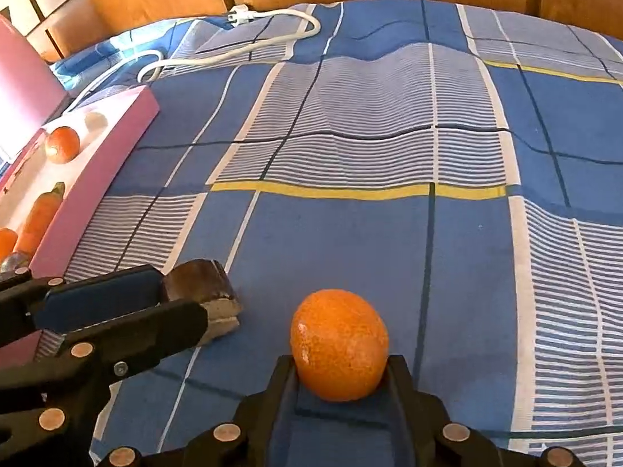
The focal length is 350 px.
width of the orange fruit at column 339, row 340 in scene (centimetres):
3.2
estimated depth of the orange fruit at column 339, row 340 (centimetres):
10.7
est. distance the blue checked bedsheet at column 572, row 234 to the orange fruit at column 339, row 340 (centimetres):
12.3
